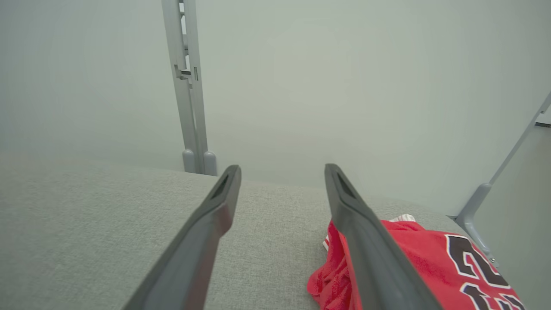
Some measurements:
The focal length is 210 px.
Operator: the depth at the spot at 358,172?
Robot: Looks like 69.5 cm.
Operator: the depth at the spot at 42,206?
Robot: Looks like 28.1 cm.
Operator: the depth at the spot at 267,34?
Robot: Looks like 51.7 cm.
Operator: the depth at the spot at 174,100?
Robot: Looks like 62.2 cm.
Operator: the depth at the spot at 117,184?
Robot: Looks like 34.2 cm.
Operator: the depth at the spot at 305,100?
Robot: Looks like 59.0 cm.
